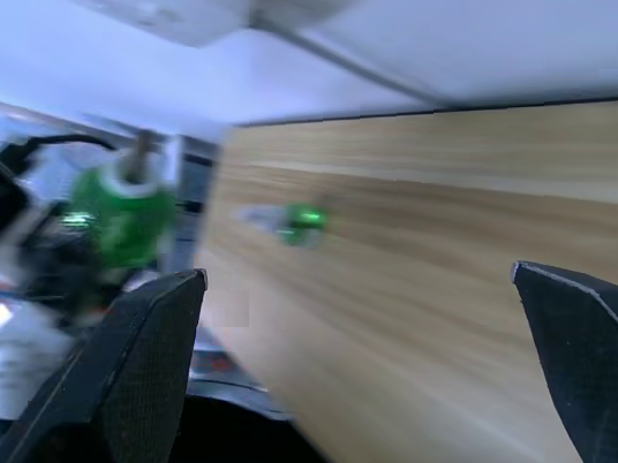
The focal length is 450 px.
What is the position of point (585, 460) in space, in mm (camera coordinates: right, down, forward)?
(48, 40, 76)

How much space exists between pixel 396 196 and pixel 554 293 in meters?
0.27

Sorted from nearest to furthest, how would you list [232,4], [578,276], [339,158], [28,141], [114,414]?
1. [114,414]
2. [578,276]
3. [232,4]
4. [28,141]
5. [339,158]

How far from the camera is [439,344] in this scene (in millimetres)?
297

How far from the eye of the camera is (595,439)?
0.240 ft

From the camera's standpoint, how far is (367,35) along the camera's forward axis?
0.848 feet

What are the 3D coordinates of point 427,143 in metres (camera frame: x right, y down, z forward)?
(0.088, -0.065, 0.329)

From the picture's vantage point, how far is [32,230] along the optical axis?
25.8cm

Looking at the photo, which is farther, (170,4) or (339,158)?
(339,158)

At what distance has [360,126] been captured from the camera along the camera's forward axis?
0.40 m

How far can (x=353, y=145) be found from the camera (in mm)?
406

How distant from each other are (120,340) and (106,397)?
10 millimetres

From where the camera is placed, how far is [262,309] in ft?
1.63

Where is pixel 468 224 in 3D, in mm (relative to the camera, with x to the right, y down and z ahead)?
(105, -5, 292)

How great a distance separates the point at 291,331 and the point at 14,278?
0.25 m

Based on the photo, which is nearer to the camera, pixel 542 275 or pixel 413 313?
pixel 542 275

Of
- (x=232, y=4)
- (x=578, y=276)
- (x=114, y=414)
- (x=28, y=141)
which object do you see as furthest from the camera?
(x=28, y=141)

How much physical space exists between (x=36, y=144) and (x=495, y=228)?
0.930 feet

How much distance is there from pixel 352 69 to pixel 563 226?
177mm

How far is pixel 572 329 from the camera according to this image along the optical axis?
0.08 m

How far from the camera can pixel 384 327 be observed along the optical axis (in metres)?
0.34

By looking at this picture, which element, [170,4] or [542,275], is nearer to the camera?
[542,275]

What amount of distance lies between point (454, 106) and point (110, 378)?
34.4cm
